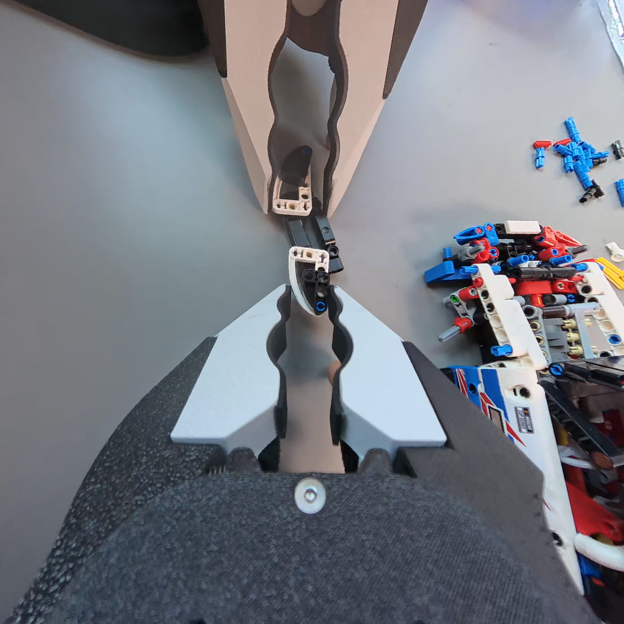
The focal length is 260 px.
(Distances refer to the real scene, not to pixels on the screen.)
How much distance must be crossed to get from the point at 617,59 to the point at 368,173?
12.42 inches

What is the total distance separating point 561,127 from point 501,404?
262 millimetres

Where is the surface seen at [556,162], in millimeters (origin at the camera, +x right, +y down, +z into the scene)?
(208, -126, 222)

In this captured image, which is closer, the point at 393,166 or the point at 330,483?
the point at 330,483

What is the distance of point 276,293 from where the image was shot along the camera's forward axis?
12.2 cm

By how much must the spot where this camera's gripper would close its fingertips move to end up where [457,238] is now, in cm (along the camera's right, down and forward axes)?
(9.0, -3.1, 0.9)

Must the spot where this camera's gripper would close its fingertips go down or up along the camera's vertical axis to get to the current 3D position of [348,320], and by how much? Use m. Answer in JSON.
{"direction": "down", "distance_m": 0.018}

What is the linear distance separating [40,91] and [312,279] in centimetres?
19.4

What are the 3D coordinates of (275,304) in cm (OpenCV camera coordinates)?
(-1.6, -0.3, 11.4)

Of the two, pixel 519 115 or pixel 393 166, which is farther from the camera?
pixel 519 115

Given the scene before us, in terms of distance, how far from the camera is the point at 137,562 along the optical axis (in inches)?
1.64

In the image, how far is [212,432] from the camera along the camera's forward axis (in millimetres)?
64

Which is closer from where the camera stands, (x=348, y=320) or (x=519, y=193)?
(x=348, y=320)

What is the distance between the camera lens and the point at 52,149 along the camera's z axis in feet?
0.487

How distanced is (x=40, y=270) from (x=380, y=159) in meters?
0.218

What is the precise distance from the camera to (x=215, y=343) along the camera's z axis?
92mm

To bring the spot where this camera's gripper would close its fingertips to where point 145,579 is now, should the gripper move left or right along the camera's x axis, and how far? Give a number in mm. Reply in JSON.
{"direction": "left", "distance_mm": 25}

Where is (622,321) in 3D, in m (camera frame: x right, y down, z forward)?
(0.181, 0.006, 0.152)

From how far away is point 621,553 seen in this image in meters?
0.105

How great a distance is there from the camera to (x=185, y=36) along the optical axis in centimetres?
16.8

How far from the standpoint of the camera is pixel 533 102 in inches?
9.02

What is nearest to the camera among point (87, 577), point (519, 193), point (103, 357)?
point (87, 577)

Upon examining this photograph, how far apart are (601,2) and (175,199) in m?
0.471

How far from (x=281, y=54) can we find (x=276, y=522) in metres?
0.265

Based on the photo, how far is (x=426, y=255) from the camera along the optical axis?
0.602ft

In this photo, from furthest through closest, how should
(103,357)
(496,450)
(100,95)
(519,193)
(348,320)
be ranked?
(519,193) → (100,95) → (103,357) → (348,320) → (496,450)

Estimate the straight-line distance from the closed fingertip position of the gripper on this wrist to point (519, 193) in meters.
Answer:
0.193
